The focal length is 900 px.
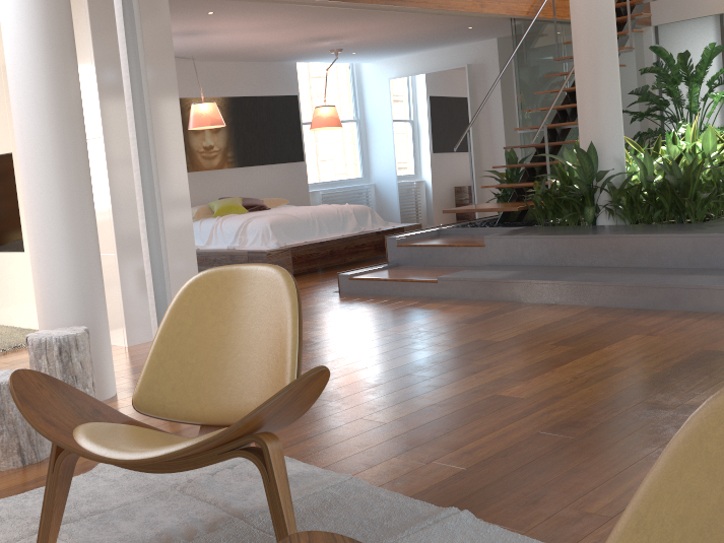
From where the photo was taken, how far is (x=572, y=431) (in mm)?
3262

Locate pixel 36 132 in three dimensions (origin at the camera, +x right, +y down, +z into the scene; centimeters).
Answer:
(-151, -65, 411)

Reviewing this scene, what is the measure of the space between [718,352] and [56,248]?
3.10 m

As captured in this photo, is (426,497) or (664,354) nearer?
(426,497)

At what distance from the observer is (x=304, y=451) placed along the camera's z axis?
10.9 feet

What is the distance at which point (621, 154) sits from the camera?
6801 mm

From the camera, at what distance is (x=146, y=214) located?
3.93 m

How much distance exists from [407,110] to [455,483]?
954 cm

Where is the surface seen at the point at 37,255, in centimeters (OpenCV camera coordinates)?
(-153, -8, 420)

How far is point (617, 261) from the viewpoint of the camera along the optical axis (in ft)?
20.0

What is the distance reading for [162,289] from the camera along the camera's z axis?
13.1 feet

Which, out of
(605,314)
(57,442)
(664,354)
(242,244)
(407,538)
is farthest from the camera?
(242,244)

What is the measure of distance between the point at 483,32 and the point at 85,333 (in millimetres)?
7618

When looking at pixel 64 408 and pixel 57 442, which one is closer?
pixel 57 442

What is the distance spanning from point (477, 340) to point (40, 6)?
2.78m

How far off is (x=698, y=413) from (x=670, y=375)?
283 centimetres

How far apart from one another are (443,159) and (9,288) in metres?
6.38

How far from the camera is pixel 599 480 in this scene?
2.78 meters

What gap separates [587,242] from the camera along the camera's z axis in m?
6.23

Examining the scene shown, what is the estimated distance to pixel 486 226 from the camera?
774 centimetres

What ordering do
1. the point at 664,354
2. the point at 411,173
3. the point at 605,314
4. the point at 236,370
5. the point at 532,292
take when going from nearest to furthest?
1. the point at 236,370
2. the point at 664,354
3. the point at 605,314
4. the point at 532,292
5. the point at 411,173

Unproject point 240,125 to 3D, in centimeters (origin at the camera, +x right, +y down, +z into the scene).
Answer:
(-147, -177, 1079)
